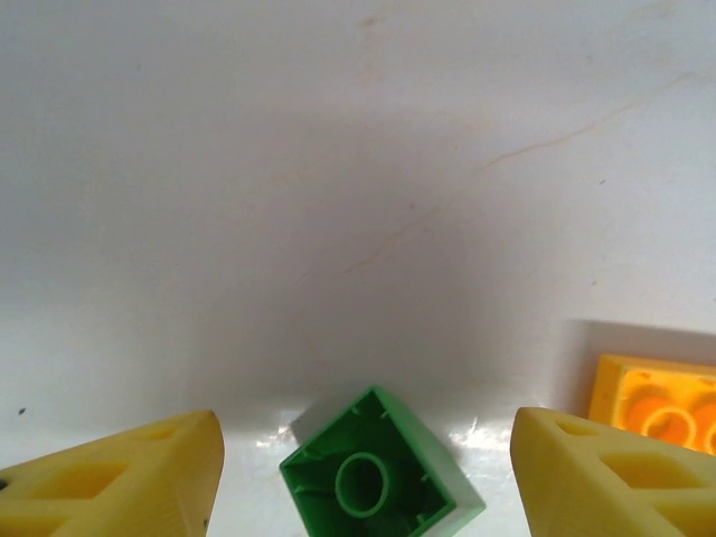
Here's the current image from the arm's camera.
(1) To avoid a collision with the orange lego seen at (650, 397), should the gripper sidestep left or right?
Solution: left
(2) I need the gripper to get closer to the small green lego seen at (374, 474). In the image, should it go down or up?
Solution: down
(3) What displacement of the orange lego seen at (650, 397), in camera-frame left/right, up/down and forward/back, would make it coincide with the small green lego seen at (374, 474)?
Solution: left 6.6 centimetres, down 2.0 centimetres, forward 0.3 centimetres
